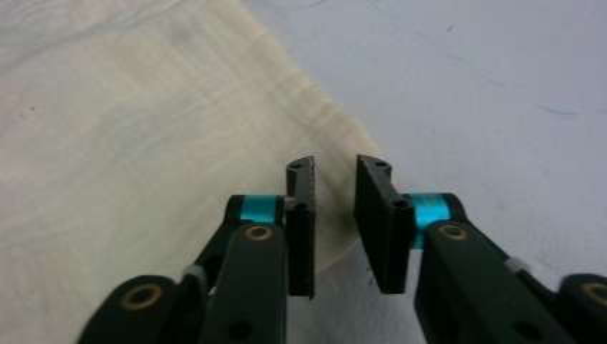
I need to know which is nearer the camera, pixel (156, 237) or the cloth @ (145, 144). Pixel (156, 237)
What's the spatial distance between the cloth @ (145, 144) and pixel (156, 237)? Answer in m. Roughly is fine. 0.05 metres
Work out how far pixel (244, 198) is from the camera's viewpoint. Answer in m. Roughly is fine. 0.08 metres
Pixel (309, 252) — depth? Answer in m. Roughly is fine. 0.07 metres
